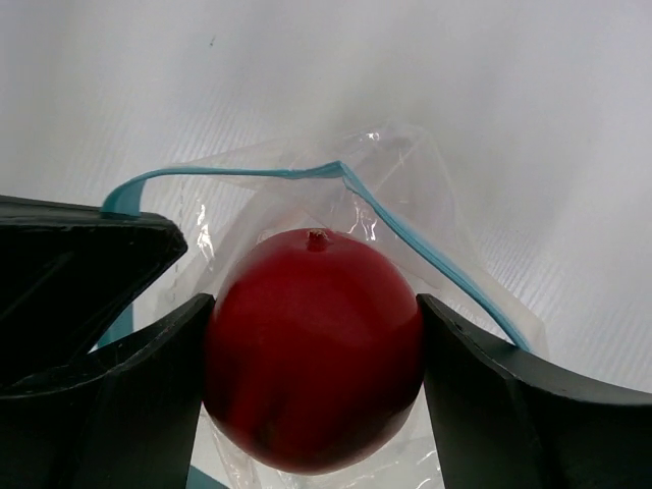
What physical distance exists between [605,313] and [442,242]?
0.312ft

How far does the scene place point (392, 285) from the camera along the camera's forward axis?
0.384ft

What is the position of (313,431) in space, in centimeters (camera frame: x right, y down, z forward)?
(-0.3, 4.7, 10.1)

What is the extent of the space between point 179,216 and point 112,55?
0.357ft

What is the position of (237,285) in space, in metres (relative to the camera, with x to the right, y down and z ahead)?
(-0.025, 0.011, 0.112)

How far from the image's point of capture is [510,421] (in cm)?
7.5

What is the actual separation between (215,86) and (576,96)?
0.657ft

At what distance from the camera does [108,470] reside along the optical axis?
7.2cm

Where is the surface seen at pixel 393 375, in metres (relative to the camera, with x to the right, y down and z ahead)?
(0.018, 0.034, 0.106)

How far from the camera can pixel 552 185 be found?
0.21 metres

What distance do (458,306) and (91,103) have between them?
0.26 meters

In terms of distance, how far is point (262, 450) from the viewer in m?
0.10

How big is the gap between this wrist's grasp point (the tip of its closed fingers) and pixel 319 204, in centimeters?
9.7

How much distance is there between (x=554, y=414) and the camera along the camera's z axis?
0.199 ft

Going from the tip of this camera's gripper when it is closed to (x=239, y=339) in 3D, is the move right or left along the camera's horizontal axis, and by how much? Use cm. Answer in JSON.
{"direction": "left", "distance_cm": 1.9}

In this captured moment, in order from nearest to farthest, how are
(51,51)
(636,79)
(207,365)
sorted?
(207,365)
(636,79)
(51,51)

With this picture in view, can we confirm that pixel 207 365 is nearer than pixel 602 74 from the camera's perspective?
Yes

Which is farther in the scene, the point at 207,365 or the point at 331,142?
the point at 331,142

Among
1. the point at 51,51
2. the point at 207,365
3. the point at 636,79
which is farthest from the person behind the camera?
the point at 51,51

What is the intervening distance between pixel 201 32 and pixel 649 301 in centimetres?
29.4

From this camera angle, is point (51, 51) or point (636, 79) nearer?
point (636, 79)

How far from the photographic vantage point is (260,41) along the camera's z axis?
0.23 meters

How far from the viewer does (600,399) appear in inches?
2.26

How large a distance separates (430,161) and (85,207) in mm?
170

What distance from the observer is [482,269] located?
0.22 metres

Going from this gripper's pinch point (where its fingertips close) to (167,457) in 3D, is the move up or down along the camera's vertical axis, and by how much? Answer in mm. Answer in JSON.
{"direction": "down", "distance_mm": 33}

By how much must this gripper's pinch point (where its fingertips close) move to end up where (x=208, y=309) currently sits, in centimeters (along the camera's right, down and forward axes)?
(-3.5, 0.0, -1.8)
